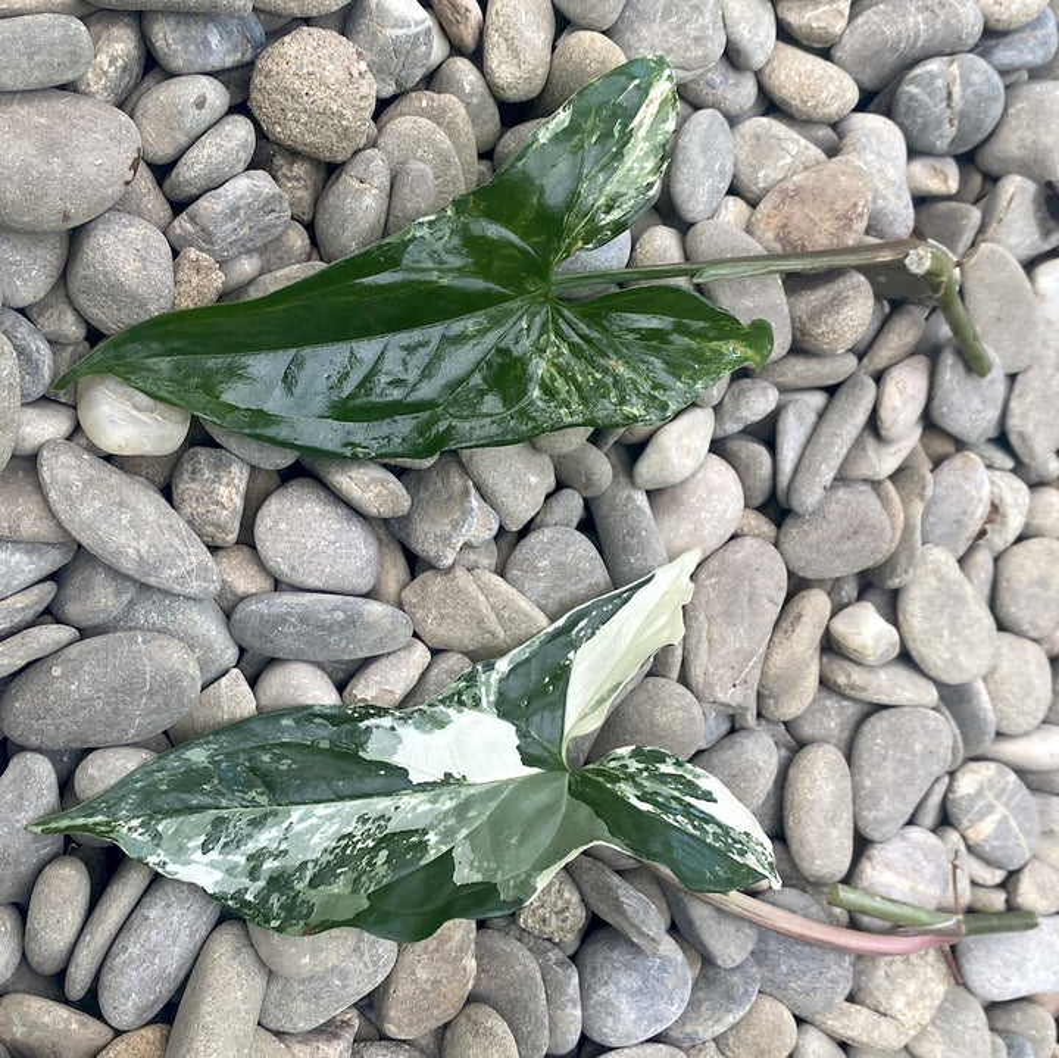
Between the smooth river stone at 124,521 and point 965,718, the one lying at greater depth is point 965,718.
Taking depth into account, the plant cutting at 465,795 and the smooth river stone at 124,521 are 10.9 cm apart.
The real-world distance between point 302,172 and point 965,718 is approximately 25.9 cm.
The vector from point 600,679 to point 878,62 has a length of 20.6 cm.
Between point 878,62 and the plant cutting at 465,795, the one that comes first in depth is the plant cutting at 465,795.
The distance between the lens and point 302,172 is 37.2 cm.
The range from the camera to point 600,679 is 38.0 cm.
